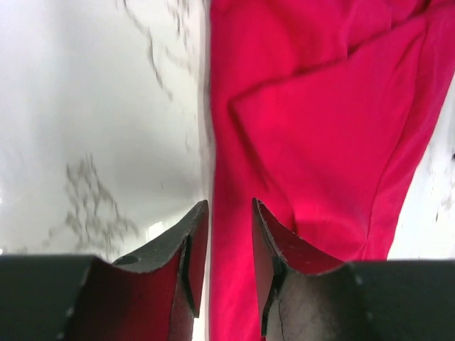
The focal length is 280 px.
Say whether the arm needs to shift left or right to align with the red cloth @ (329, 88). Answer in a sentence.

To grasp the red cloth @ (329, 88), the jaws have to slide right.

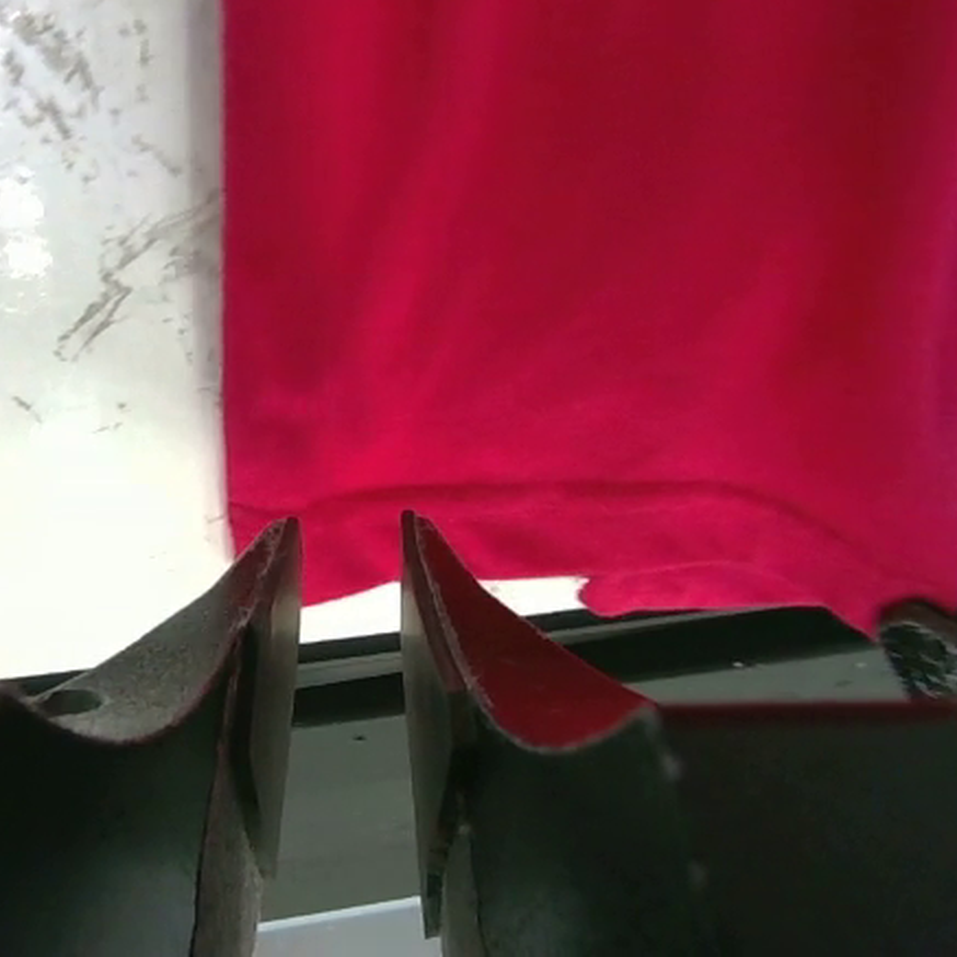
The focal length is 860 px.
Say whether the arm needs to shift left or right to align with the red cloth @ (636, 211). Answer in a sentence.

To grasp the red cloth @ (636, 211), the jaws have to slide right.

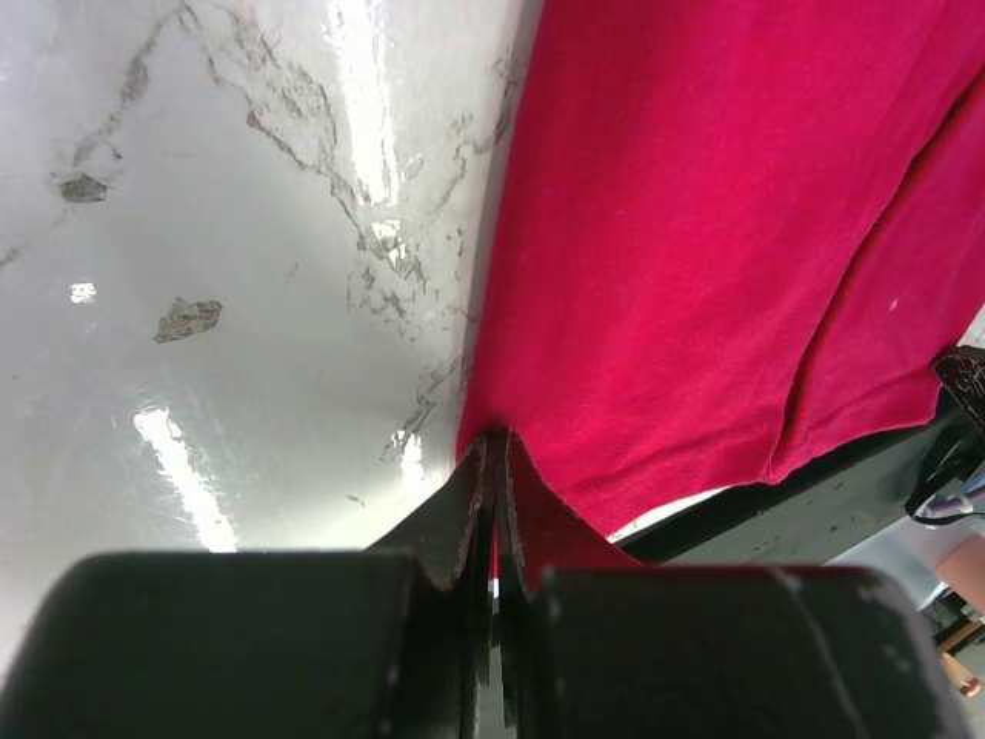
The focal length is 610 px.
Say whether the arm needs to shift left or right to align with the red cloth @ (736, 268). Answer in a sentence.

To grasp the red cloth @ (736, 268), the jaws have to slide right.

